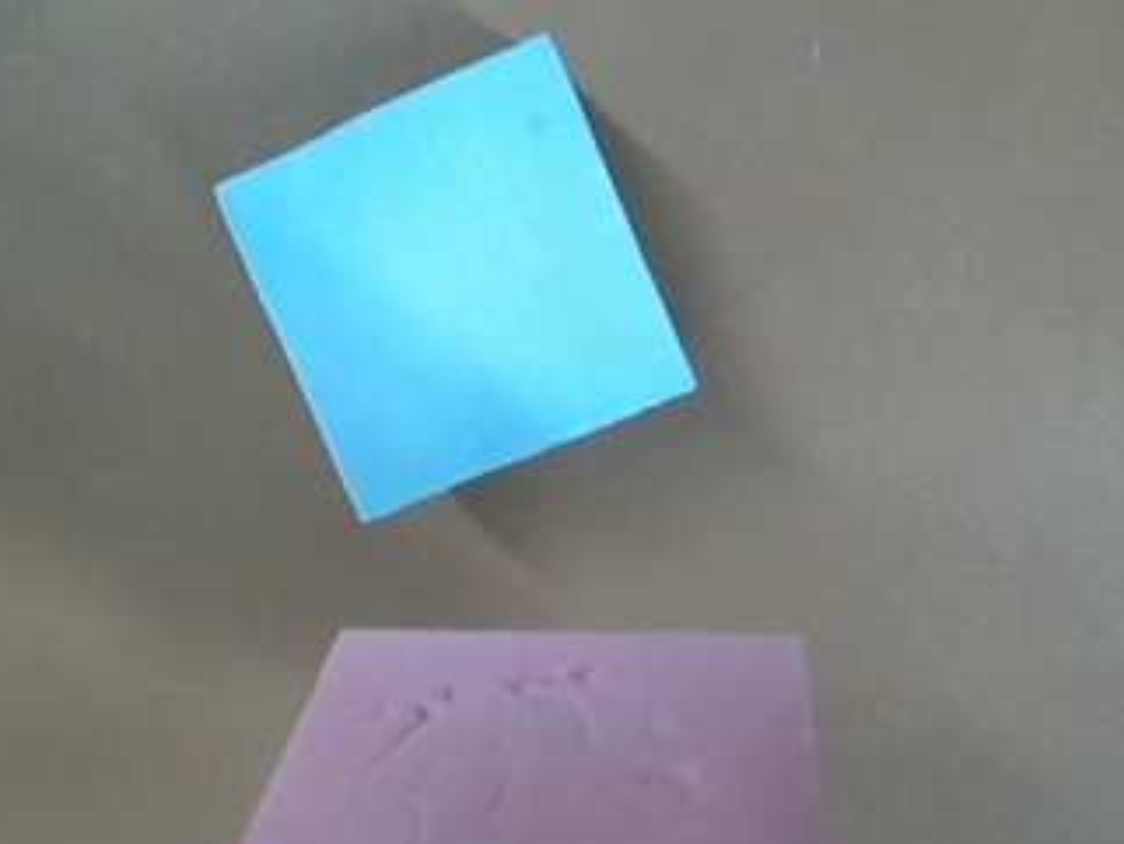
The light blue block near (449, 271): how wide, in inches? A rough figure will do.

2

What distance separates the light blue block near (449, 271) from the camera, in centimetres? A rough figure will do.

22

